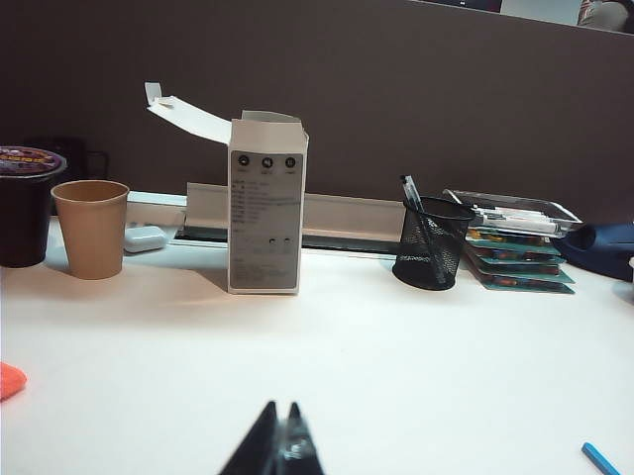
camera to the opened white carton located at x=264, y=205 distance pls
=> About 464 mm.
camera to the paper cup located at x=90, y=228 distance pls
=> About 467 mm.
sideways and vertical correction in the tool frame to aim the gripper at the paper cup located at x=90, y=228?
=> In the end effector's frame, pointing the fingers straight at the paper cup located at x=90, y=228 calls for a shift of 237 mm to the left and 137 mm down.
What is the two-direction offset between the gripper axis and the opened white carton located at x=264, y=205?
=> The gripper should go 57 mm to the left and 115 mm down.
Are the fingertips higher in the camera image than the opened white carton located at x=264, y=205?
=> No.
